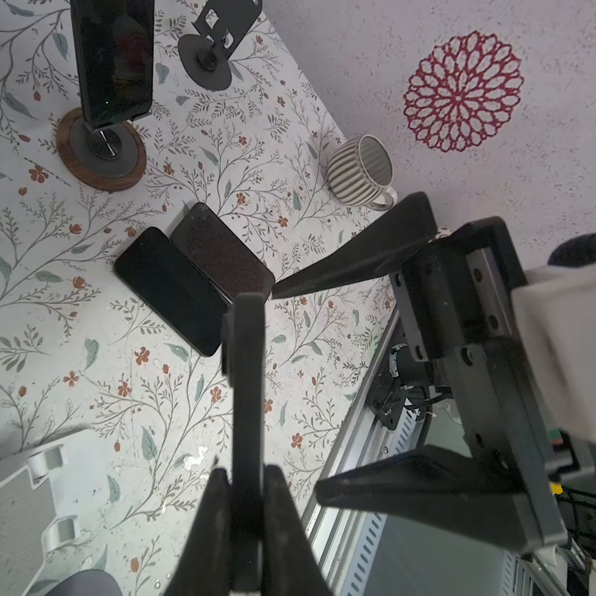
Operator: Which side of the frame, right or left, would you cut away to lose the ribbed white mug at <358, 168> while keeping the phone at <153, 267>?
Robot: right
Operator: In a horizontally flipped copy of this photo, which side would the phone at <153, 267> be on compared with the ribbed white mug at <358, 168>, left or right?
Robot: right
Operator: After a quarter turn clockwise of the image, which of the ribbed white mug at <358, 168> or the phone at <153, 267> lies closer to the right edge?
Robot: the ribbed white mug
